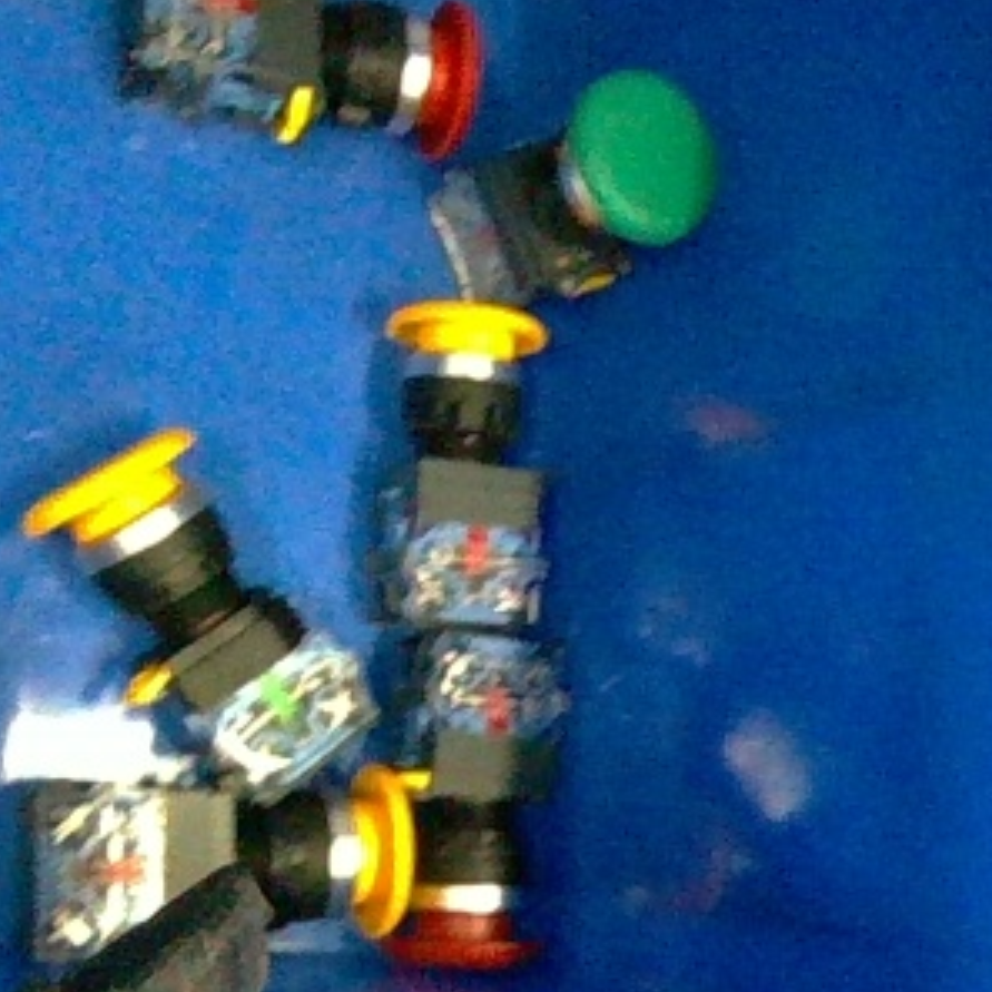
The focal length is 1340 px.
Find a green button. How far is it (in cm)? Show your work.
Pixel: (639, 138)
Edge pixels: (603, 77), (686, 234)
Size in the image = sqrt((686 - 603)^2 + (234 - 77)^2) = 178 px
Real size: about 3.9 cm
Depth = focal length * real size / size in the image = 1340 * 3.9 / 178 = 29.4 cm
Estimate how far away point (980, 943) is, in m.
0.226
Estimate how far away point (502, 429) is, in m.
0.330
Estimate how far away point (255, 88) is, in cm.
30.4
